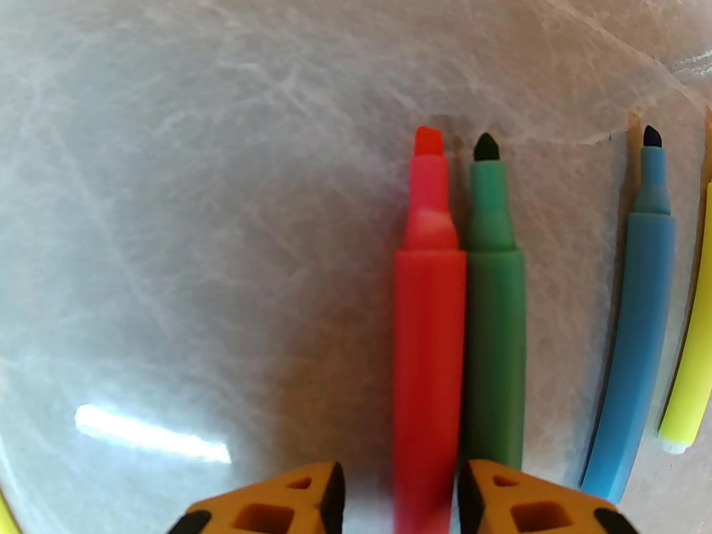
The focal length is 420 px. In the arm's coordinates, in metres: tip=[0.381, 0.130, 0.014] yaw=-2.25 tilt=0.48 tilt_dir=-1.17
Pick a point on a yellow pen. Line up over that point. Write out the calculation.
Yellow pen: pixel (707, 305)
Spot straight below the gripper: (400, 465)
Gap right in the picture ~ 0.107 m
Gap up in the picture ~ 0.033 m
Picture right, in the arm's axes = (cos(yaw), sin(yaw)) = (cos(-2.25), sin(-2.25)) = (-0.628, -0.778)
Picture up, in the arm's axes = (-sin(yaw), cos(yaw)) = (0.778, -0.628)
Move = gap right * picture right + gap up * picture up = 0.107 * (-0.628, -0.778) + 0.033 * (0.778, -0.628) = (-0.042, -0.104) m
Target = tip + move = (0.381, 0.130) + (-0.042, -0.104) = (0.339, 0.026) m
Distance to move = sqrt((-0.042)**2 + (-0.104)**2) = 0.112 m
Lined up before moving (within 0.02 m)? 0.112 >= 0.02, so no
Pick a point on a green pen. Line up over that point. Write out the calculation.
Green pen: pixel (495, 323)
Spot straight below the gripper: (400, 465)
Gap right in the picture ~ 0.019 m
Gap up in the picture ~ 0.036 m
Picture right, in the arm's axes = (cos(yaw), sin(yaw)) = (cos(-2.25), sin(-2.25)) = (-0.628, -0.778)
Picture up, in the arm's axes = (-sin(yaw), cos(yaw)) = (0.778, -0.628)
Move = gap right * picture right + gap up * picture up = 0.019 * (-0.628, -0.778) + 0.036 * (0.778, -0.628) = (0.016, -0.037) m
Target = tip + move = (0.381, 0.130) + (0.016, -0.037) = (0.397, 0.093) m
Distance to move = sqrt(0.016**2 + (-0.037)**2) = 0.040 m
Lined up before moving (within 0.02 m)? 0.040 >= 0.02, so no
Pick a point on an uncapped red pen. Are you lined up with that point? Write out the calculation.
Uncapped red pen: pixel (427, 354)
Spot straight below the gripper: (400, 465)
Gap right in the picture ~ 0.003 m
Gap up in the picture ~ 0.031 m
Picture right, in the arm's axes = (cos(yaw), sin(yaw)) = (cos(-2.25), sin(-2.25)) = (-0.628, -0.778)
Picture up, in the arm's axes = (-sin(yaw), cos(yaw)) = (0.778, -0.628)
Move = gap right * picture right + gap up * picture up = 0.003 * (-0.628, -0.778) + 0.031 * (0.778, -0.628) = (0.022, -0.022) m
Target = tip + move = (0.381, 0.130) + (0.022, -0.022) = (0.403, 0.108) m
Distance to move = sqrt(0.022**2 + (-0.022)**2) = 0.031 m
Lined up (within 0.02 m)? 0.031 >= 0.02, so no
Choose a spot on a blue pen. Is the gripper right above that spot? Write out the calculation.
Blue pen: pixel (639, 341)
Spot straight below the gripper: (400, 465)
Gap right in the picture ~ 0.068 m
Gap up in the picture ~ 0.025 m
Picture right, in the arm's axes = (cos(yaw), sin(yaw)) = (cos(-2.25), sin(-2.25)) = (-0.628, -0.778)
Picture up, in the arm's axes = (-sin(yaw), cos(yaw)) = (0.778, -0.628)
Move = gap right * picture right + gap up * picture up = 0.068 * (-0.628, -0.778) + 0.025 * (0.778, -0.628) = (-0.023, -0.069) m
Target = tip + move = (0.381, 0.130) + (-0.023, -0.069) = (0.358, 0.061) m
Distance to move = sqrt((-0.023)**2 + (-0.069)**2) = 0.073 m
Lined up (within 0.02 m)? 0.073 >= 0.02, so no
